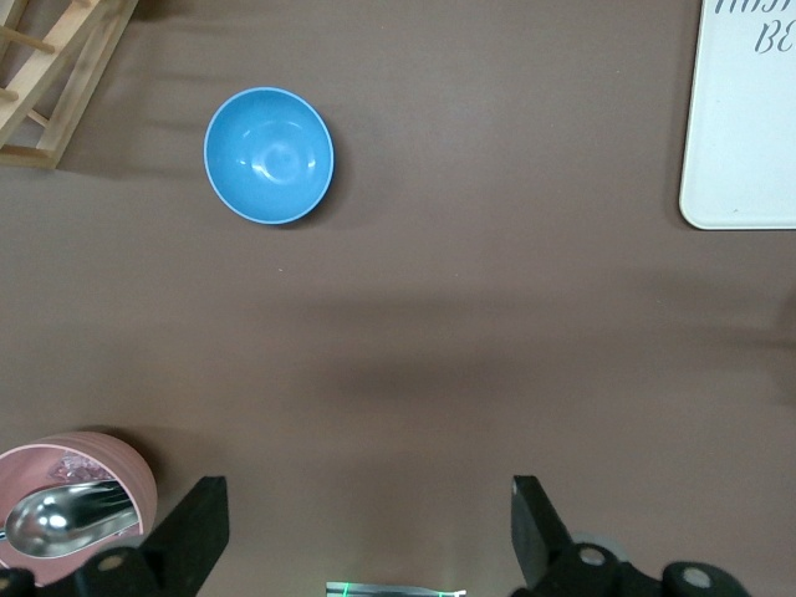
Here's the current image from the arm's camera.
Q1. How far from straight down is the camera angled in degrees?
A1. 13 degrees

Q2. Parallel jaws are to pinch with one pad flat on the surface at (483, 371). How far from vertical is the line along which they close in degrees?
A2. 0 degrees

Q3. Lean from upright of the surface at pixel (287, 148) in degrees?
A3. 83 degrees

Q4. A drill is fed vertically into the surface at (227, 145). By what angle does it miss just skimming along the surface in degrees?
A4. 42 degrees

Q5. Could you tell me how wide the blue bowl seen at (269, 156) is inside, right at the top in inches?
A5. 4.8 inches

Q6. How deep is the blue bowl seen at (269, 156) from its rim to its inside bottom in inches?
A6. 1.5 inches

